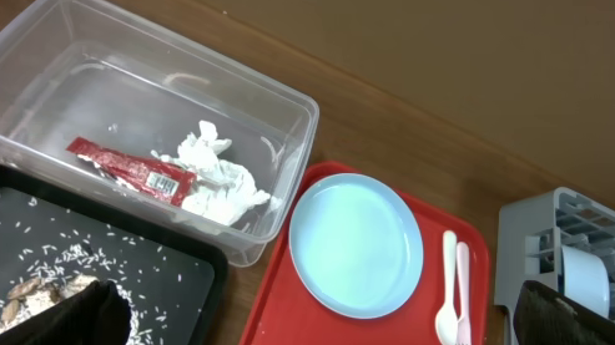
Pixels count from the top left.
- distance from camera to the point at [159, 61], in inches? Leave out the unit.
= 19.6
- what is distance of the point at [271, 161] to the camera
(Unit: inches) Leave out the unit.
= 21.2
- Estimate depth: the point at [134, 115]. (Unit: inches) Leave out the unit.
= 19.8
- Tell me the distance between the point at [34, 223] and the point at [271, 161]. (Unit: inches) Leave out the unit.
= 10.6
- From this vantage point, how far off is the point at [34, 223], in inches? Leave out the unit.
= 16.9
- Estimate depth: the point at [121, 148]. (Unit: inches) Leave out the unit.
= 19.0
